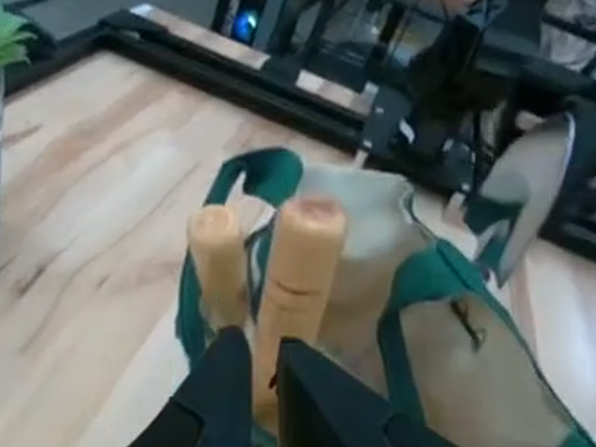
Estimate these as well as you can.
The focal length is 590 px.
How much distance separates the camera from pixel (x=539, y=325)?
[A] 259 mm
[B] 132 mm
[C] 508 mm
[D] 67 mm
[C] 508 mm
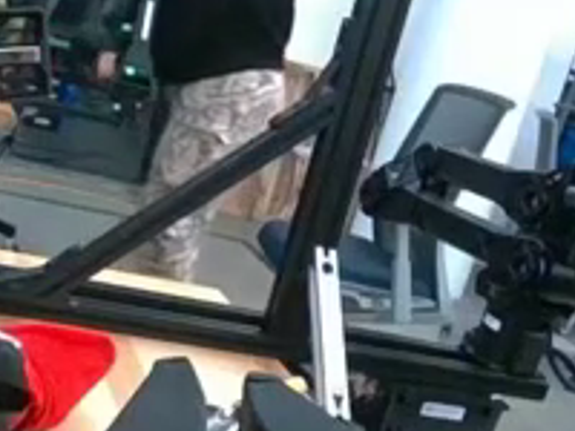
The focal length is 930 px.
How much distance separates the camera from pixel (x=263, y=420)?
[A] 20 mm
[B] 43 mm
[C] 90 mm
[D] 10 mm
[C] 90 mm
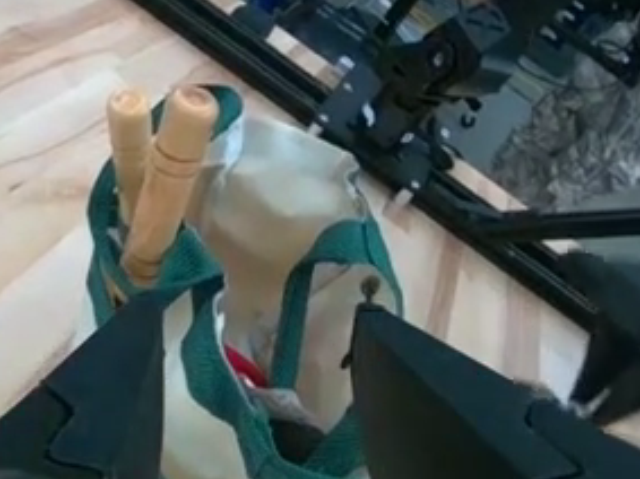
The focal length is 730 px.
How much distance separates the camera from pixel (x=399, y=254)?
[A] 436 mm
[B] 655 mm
[B] 655 mm
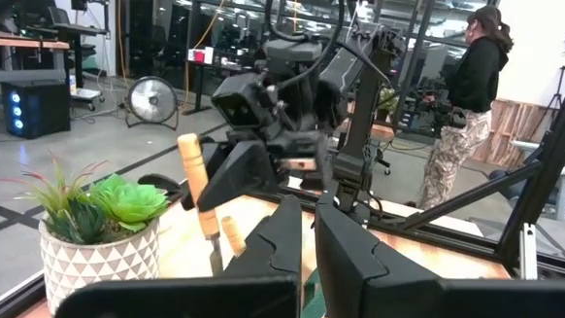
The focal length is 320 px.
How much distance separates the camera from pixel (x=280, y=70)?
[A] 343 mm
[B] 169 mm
[A] 343 mm
